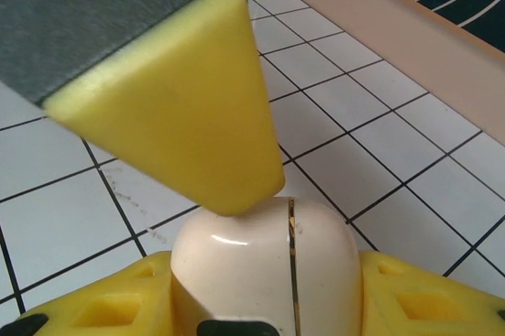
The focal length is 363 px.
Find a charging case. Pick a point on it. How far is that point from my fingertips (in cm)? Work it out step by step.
Where the fingertips would meet: pixel (267, 274), depth ≈ 9.3 cm
Charging case: pixel (268, 270), depth ≈ 7.1 cm
Forward = object depth - fingertip depth = 7.1 - 9.3 = -2.2 cm
Right of the fingertips ≈ 0.0 cm
Down from the fingertips ≈ -0.9 cm
Straight-line distance = √(forward² + right² + down²) = √((-2.2)² + 0.0² + (-0.9)²) = 2.4 cm
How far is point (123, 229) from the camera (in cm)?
34.9
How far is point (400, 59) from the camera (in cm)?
61.6
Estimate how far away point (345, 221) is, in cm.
39.4
